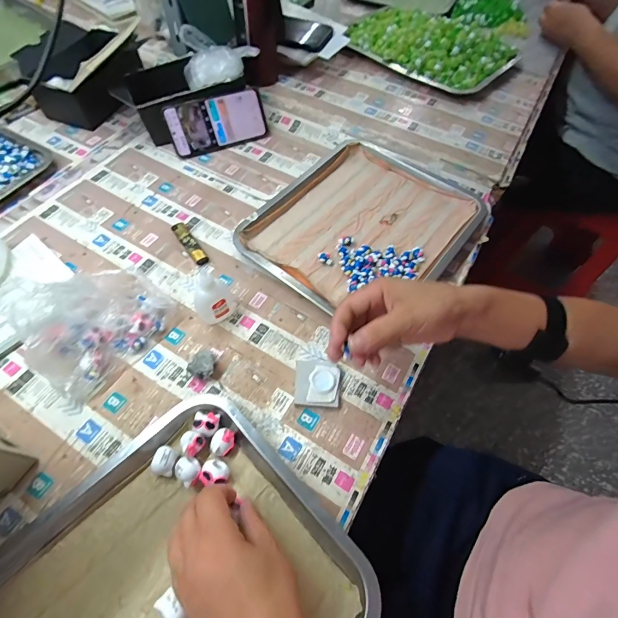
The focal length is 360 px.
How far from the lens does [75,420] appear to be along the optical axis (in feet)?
1.239

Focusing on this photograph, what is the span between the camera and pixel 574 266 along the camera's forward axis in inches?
44.10

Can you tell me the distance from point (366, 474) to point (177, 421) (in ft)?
0.660

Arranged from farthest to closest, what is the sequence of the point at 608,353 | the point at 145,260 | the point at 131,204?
the point at 131,204, the point at 145,260, the point at 608,353

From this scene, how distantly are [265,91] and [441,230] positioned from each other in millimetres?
412

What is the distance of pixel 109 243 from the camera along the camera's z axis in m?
0.503

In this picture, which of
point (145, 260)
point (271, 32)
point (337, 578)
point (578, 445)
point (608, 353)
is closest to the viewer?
point (337, 578)

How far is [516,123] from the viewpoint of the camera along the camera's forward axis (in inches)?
24.29

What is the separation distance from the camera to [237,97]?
0.582 meters

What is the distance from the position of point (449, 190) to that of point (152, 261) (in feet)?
1.491

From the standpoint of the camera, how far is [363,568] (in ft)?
1.001

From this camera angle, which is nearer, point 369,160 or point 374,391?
point 374,391

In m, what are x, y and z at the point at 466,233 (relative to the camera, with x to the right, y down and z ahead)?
(0.230, -0.110, 0.521)

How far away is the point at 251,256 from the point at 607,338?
0.407m

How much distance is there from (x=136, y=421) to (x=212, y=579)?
194 millimetres

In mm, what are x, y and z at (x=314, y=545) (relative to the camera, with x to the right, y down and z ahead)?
(5, 215, 325)

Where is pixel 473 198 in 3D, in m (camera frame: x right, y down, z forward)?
(0.249, -0.167, 0.539)

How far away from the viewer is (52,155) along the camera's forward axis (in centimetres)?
58.3

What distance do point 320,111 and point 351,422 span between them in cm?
53.4

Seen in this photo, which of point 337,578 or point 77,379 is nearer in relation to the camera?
point 337,578

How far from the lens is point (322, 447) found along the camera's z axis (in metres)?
0.373

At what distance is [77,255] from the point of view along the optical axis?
0.492 meters

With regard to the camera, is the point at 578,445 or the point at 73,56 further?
the point at 578,445
